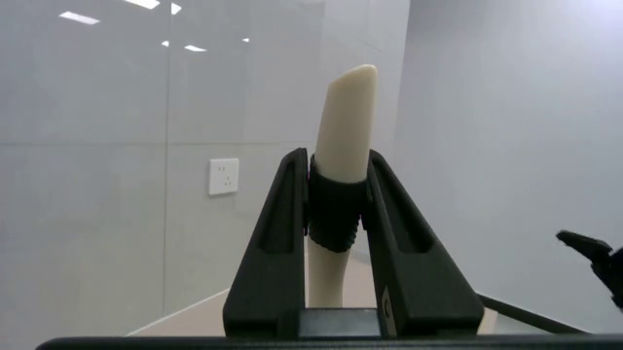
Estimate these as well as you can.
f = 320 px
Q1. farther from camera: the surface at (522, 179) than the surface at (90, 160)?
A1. yes

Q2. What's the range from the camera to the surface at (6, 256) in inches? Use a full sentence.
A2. The surface at (6, 256) sits 16.4 inches from the camera.

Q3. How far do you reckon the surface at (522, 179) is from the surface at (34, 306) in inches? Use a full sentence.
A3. The distance separating the surface at (522, 179) and the surface at (34, 306) is roughly 72.7 inches.

